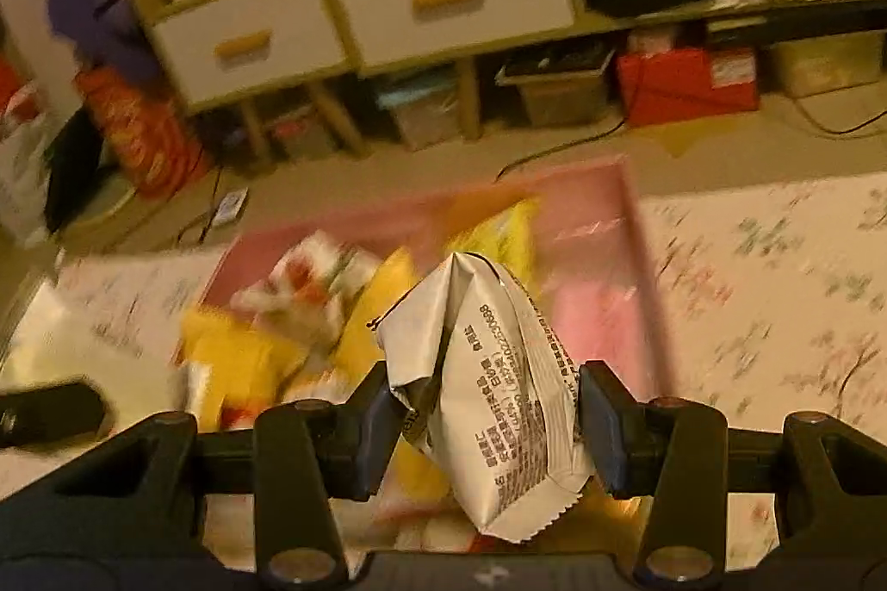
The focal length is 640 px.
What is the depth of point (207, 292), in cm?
35.8
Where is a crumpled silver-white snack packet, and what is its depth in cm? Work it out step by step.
Location: (486, 384)
Edge pixels: (422, 283), (566, 512)
Size in pixels = √((566 - 422)² + (512 - 283)²) = 271 px
Real size ≈ 5.6 cm
Distance from the camera = focal length × real size / size in pixels = 640 × 5.6 / 271 = 13.2 cm
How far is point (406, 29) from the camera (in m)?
1.012
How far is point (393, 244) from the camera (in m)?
0.395
